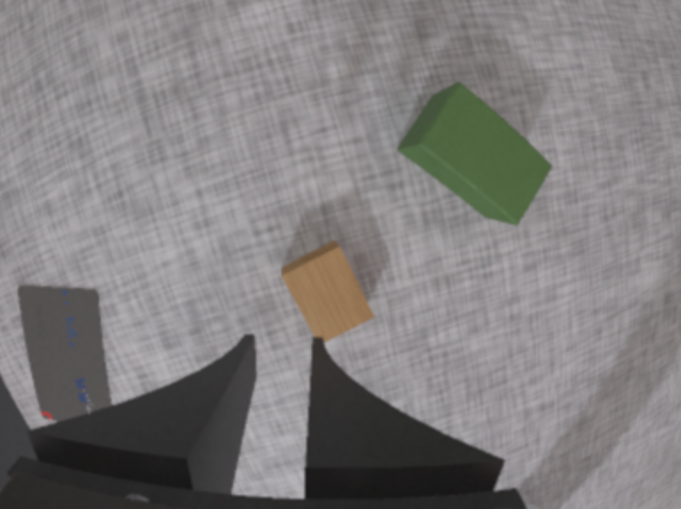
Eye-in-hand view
How far apart are the jaw tips and the block at (x=326, y=292) (centimetres)? Just the number.
5.3
How far apart are the jaw tips and the block at (x=476, y=154) (centimetres)? Just the number.
10.9
How far apart are the jaw tips and the card at (x=64, y=350) (centimetres)? Just the number.
14.4
How far apart are the jaw tips and point (x=611, y=370) (centimetres)? Just the number.
24.0
